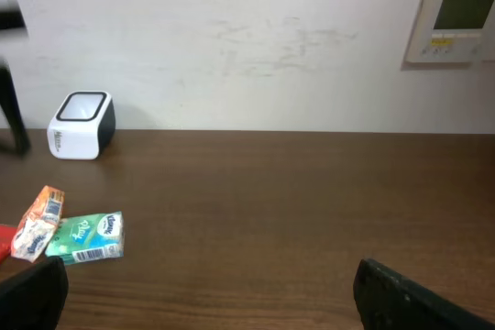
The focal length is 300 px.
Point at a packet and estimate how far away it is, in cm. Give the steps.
Position in the image: (88, 239)
Edges: (50, 243), (122, 233)
Apparent size = √((122 − 50)² + (243 − 233)²) = 73 px
Physical size ≈ 7.5 cm
Distance from the camera = focal length × physical size ÷ apparent size = 300 × 7.5 ÷ 73 = 30.8 cm
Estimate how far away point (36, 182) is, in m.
0.458
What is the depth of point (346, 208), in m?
0.396
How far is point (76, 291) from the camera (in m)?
0.286
